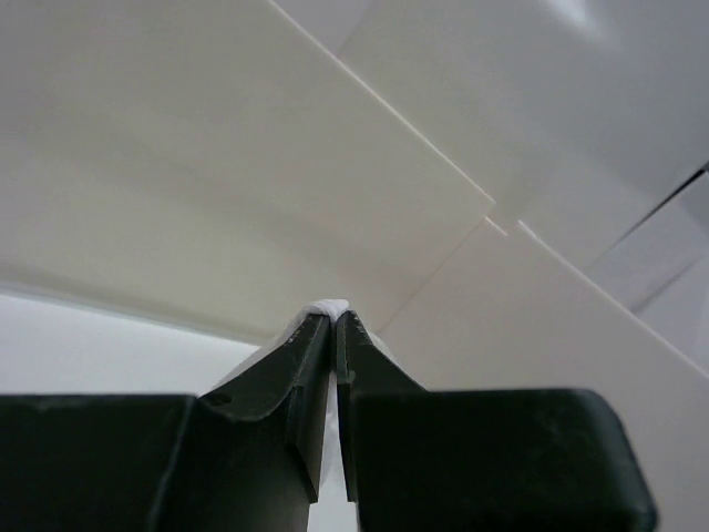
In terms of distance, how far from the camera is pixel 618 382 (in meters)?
0.750

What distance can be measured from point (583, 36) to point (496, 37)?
21.6 cm

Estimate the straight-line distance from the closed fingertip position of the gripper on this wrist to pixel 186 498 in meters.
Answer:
0.112

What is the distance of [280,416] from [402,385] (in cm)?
2.6

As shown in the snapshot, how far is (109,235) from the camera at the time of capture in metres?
0.659

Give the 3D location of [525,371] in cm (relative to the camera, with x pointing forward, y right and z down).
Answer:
(85.9, 35.9, 19.9)

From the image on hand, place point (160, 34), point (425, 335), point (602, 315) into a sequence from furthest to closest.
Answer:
point (425, 335), point (602, 315), point (160, 34)

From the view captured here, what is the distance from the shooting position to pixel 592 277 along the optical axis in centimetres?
146.3

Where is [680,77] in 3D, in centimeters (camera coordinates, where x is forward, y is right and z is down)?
(101.6, 79.5, -46.3)

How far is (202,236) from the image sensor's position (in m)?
0.728

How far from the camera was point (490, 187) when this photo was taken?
3.167 ft

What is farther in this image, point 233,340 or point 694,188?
point 694,188

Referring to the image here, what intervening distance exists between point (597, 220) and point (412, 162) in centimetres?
74.0

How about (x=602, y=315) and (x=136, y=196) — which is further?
(x=602, y=315)

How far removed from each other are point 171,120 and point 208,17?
14.2 cm

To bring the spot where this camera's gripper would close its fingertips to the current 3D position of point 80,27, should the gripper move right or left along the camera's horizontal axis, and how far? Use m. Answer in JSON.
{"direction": "left", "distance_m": 0.300}

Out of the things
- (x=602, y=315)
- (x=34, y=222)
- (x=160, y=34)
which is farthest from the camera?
(x=602, y=315)

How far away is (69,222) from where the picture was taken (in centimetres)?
62.1

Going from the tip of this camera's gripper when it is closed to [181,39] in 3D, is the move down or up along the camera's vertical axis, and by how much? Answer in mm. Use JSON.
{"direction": "up", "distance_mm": 309}

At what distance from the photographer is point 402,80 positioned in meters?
0.709

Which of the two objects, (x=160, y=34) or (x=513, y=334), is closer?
(x=160, y=34)

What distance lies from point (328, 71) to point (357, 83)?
54mm

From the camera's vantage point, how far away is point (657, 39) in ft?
2.981

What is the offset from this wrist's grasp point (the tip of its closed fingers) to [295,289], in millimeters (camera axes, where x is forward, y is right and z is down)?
(755, -102, 20)

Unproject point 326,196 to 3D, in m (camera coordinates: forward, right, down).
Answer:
(0.785, -0.036, -0.137)

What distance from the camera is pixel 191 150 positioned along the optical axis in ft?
2.064

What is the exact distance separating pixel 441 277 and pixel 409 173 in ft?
1.041
